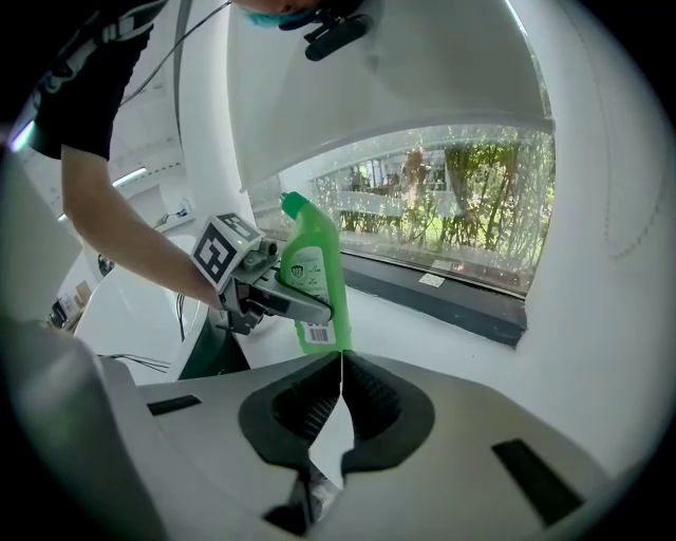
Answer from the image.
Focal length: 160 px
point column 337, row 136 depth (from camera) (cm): 17.7
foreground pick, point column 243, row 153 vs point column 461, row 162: point column 461, row 162
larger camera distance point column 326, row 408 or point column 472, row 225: point column 472, row 225
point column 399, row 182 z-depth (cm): 27.6
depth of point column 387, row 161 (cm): 26.6
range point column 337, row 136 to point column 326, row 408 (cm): 28.2
